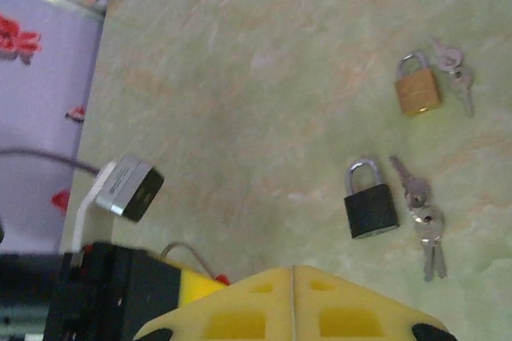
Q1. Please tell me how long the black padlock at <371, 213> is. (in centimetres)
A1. I'd say 5.2 cm.

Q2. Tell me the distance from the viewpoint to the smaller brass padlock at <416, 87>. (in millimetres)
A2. I'd say 241 mm.

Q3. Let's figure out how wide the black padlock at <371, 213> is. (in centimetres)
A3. 3.1 cm

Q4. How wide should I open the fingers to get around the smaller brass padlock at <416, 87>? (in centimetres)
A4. About 2.4 cm.

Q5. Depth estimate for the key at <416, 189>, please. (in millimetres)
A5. Roughly 233 mm.

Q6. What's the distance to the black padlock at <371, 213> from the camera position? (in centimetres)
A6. It's 23.8 cm away.

